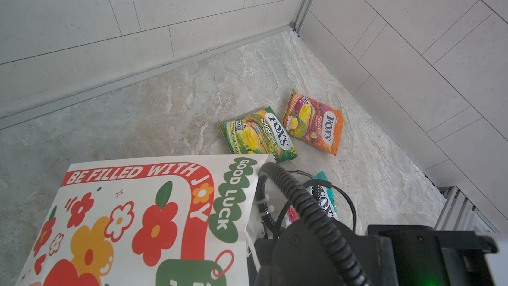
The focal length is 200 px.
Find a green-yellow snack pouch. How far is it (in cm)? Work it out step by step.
Location: (255, 135)
Edges: (229, 149), (286, 131)
Apparent size = √((286 - 229)² + (149 - 131)²) = 60 px
Real size ≈ 14.0 cm
Depth = focal length × real size / apparent size = 200 × 14.0 / 60 = 46.7 cm
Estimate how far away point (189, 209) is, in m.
0.173
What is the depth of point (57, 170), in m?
0.337
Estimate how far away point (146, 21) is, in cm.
40.8
